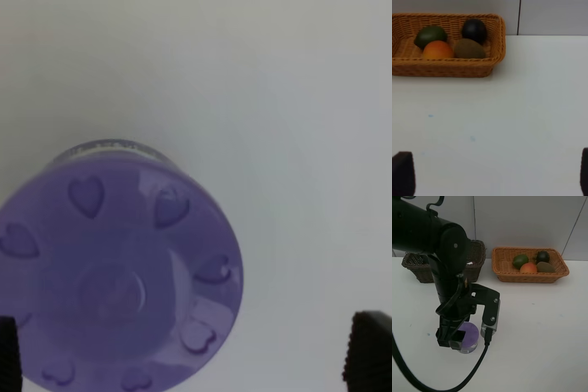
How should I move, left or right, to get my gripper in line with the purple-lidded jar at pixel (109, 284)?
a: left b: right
a
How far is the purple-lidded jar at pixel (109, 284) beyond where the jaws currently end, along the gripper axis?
0.013 m
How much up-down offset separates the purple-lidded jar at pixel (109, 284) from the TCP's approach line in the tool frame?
0.006 m up
